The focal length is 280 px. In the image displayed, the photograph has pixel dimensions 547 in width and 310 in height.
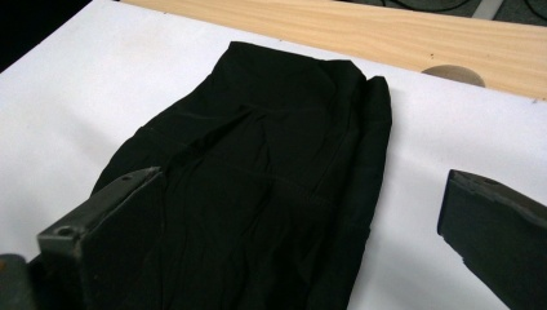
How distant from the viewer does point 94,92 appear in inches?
12.57

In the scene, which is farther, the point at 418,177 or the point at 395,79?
the point at 395,79

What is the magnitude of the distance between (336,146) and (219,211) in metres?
0.08

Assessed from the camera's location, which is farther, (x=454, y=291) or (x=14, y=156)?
(x=14, y=156)

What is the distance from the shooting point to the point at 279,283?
0.452ft

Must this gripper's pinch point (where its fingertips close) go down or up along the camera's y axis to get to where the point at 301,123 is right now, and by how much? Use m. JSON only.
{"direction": "up", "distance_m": 0.028}

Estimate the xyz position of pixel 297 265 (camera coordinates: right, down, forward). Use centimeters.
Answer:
(1.2, 5.6, 14.1)

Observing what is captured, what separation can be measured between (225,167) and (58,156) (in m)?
0.20

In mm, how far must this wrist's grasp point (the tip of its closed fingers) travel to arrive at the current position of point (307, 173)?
49

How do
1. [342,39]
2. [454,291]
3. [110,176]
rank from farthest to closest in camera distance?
[342,39]
[110,176]
[454,291]

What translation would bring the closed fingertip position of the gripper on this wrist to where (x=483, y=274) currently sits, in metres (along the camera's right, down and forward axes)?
(0.042, 0.022, -0.045)

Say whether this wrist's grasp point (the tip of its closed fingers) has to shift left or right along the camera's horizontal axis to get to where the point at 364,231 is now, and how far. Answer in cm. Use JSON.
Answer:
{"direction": "right", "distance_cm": 3.9}

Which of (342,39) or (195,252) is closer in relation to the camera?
(195,252)

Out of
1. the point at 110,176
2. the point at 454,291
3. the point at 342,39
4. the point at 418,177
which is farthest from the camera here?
the point at 342,39

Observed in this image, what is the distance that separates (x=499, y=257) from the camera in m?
0.06

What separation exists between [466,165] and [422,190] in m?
0.03

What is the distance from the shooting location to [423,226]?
5.77 inches

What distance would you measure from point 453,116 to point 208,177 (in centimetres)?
16.4

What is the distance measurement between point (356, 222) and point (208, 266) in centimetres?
8.7

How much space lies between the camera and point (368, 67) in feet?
0.72

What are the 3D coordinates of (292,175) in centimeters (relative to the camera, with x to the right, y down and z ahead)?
(1.1, 1.2, 16.2)

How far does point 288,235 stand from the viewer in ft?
0.47

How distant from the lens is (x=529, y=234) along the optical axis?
0.188 ft

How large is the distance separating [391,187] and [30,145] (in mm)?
357

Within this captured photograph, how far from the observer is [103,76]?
333 millimetres

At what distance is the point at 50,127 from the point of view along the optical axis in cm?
30.7

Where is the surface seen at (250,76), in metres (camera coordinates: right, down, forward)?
(-0.019, -0.067, 0.240)
